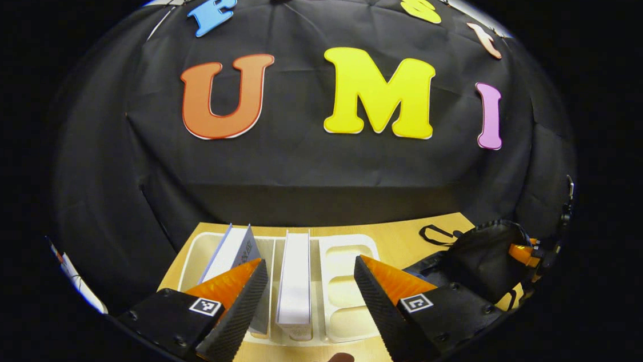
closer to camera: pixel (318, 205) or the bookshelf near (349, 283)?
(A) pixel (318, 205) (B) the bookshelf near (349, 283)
(B) the bookshelf near (349, 283)
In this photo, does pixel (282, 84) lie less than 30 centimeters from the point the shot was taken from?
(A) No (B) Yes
(A) No
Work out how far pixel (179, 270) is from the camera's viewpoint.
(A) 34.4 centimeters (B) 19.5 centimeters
(A) 34.4 centimeters
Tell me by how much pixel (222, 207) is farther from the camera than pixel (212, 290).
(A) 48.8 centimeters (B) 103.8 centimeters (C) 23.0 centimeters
(A) 48.8 centimeters
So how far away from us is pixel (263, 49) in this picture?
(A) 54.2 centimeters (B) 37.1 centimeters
(B) 37.1 centimeters
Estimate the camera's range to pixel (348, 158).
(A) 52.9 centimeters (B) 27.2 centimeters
(A) 52.9 centimeters
